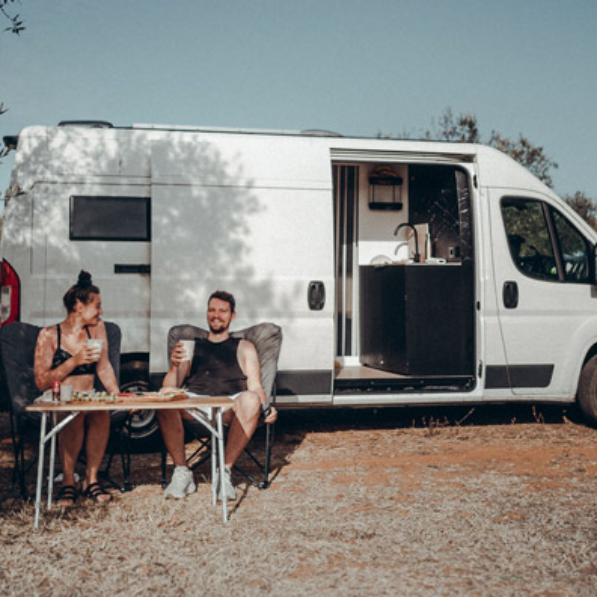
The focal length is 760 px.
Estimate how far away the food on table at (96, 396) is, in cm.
462.5
